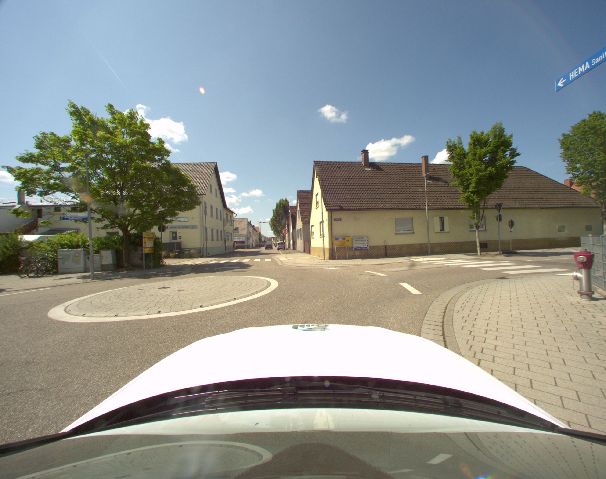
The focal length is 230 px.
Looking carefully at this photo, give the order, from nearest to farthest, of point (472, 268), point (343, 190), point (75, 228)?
point (472, 268), point (343, 190), point (75, 228)

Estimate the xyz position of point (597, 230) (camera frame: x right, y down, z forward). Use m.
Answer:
(28.13, -0.72, 21.98)

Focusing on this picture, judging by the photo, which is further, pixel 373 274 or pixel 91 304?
pixel 373 274

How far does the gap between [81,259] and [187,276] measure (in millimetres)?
9399

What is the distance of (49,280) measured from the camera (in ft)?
39.2

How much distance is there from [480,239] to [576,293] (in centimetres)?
1407

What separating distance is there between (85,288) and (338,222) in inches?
570

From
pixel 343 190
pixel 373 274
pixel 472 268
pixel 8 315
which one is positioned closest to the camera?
pixel 8 315

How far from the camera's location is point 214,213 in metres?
34.5

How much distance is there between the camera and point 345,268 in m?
12.4

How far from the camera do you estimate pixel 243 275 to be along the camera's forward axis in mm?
10623

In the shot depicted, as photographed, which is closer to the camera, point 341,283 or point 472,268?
point 341,283

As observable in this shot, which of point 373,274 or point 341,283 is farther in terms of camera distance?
point 373,274

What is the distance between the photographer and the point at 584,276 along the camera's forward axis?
4.75m

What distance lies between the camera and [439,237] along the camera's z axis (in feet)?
62.6

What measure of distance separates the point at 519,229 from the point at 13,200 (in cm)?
6025

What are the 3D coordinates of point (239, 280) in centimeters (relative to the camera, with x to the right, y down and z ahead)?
(-262, 159, 871)

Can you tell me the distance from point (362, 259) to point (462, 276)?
29.0ft

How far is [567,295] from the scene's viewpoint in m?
5.14

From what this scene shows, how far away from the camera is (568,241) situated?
21.3 m

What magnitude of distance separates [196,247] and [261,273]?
20.6m

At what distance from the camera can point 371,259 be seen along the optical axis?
16.5 meters

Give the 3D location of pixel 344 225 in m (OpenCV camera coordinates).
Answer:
(2.88, -1.01, 17.69)
